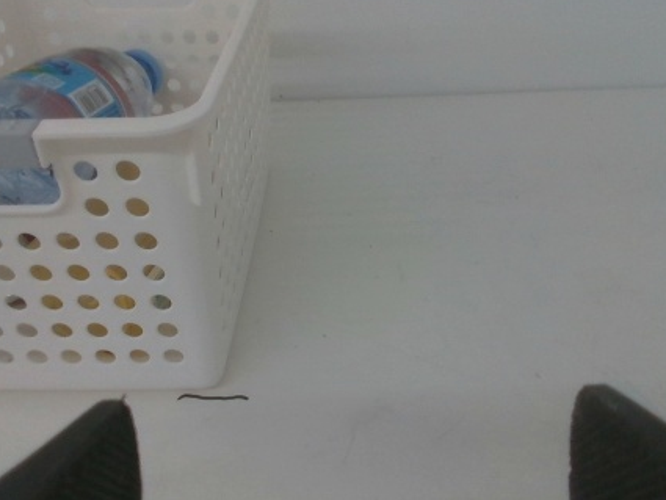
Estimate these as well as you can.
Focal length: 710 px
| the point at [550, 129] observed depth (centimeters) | 55.4 |
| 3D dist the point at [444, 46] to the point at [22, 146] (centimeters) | 42.7 |
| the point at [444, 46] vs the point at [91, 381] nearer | point at [91, 381] |
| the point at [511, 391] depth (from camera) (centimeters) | 32.8 |
